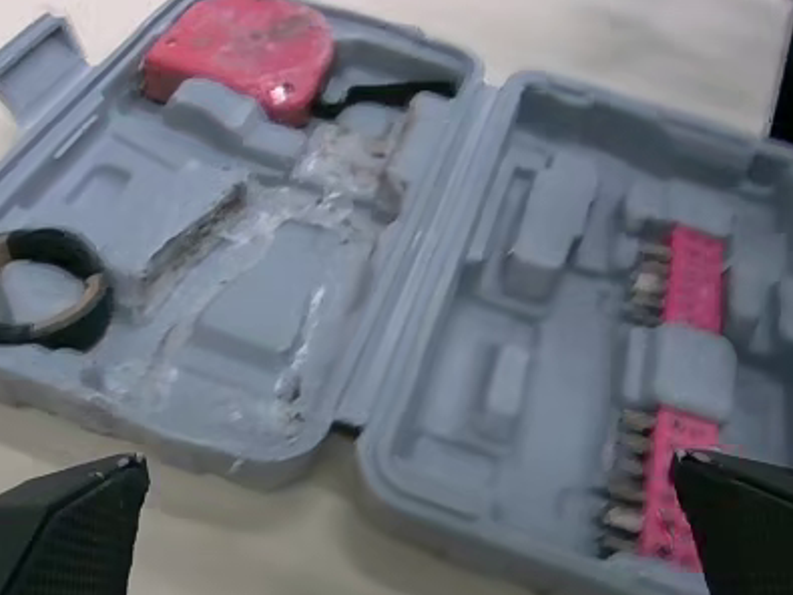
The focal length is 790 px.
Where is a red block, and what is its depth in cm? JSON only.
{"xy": [261, 45], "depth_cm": 27.7}
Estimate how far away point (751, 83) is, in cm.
35.3
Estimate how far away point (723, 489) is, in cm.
8.9
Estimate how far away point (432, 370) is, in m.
0.22
